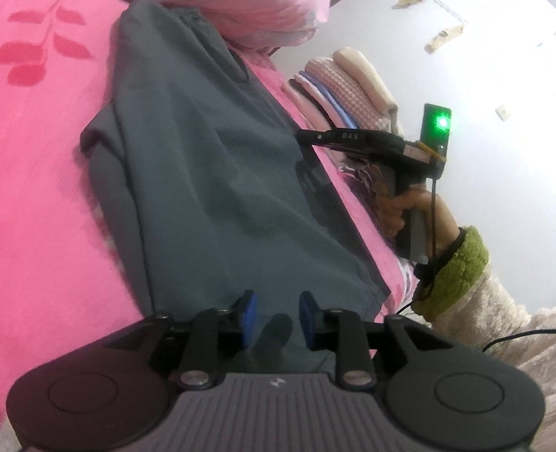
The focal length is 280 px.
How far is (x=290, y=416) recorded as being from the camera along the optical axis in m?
0.05

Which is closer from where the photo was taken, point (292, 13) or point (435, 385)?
point (435, 385)

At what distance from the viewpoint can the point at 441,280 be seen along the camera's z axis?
0.29 metres

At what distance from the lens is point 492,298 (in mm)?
257

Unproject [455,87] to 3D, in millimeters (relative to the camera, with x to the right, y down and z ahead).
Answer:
(1053, -828, 1239)

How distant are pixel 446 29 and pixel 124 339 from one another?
2.10m

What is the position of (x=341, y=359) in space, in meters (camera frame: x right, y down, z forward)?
(0.017, 0.036, 0.068)

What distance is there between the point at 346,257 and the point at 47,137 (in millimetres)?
270

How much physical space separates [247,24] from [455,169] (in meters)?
1.32

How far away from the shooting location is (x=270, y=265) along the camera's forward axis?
0.642ft

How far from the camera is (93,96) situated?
15.4 cm

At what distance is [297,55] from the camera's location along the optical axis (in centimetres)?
179.7

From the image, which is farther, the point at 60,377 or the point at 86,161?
the point at 86,161

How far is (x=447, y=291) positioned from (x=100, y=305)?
343mm

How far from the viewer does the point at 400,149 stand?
0.26 m

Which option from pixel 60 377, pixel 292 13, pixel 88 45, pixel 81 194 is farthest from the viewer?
pixel 292 13

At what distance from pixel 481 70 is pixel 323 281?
180.4cm

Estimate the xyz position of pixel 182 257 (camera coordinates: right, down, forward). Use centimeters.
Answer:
(-4.8, 1.5, 13.1)

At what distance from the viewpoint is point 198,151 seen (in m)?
0.19

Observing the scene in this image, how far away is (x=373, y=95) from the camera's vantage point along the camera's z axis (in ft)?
1.88

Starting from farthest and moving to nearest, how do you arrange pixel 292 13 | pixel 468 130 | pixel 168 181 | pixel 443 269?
pixel 468 130 → pixel 292 13 → pixel 443 269 → pixel 168 181

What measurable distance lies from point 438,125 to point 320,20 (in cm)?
67.2

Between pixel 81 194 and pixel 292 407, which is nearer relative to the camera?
pixel 292 407
